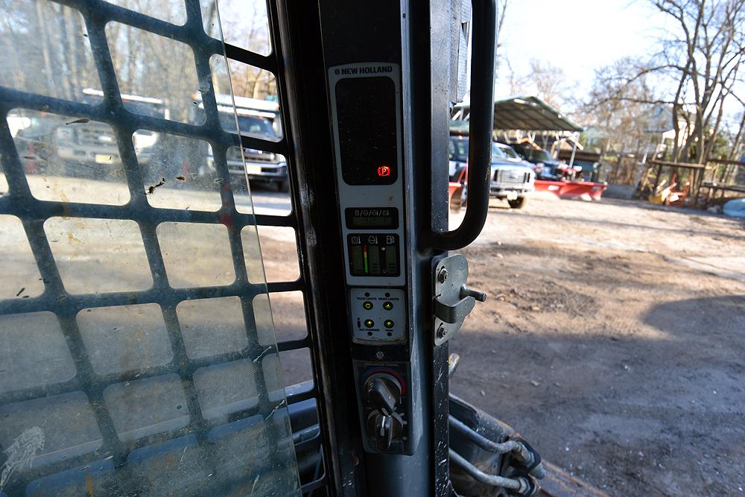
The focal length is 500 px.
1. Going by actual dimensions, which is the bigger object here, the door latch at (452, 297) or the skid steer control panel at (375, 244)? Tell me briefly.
The skid steer control panel comes out bigger.
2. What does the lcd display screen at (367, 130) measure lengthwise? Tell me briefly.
I'd put the lcd display screen at (367, 130) at 10.9 cm.
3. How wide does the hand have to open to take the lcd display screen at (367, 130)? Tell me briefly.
Roughly 5.8 cm.
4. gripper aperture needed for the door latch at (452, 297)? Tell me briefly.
Around 5.8 cm across.
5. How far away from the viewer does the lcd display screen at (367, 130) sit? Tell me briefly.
Approximately 51.1 cm.
